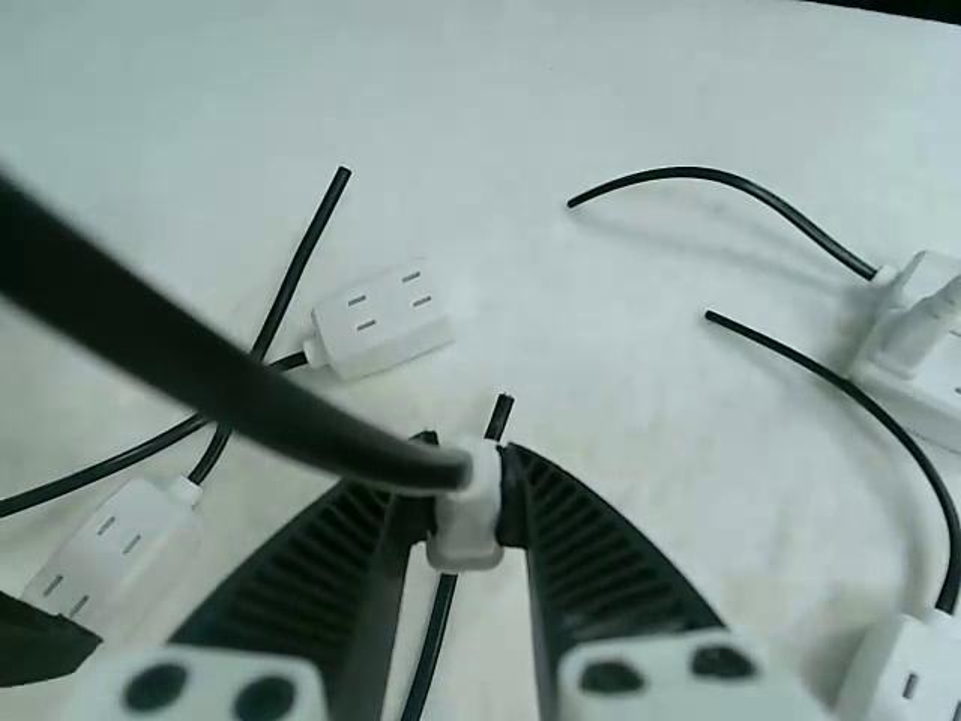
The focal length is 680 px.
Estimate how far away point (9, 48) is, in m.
0.37
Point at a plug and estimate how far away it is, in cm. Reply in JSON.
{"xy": [388, 319], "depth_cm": 25.4}
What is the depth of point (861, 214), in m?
0.27
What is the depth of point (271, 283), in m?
0.28
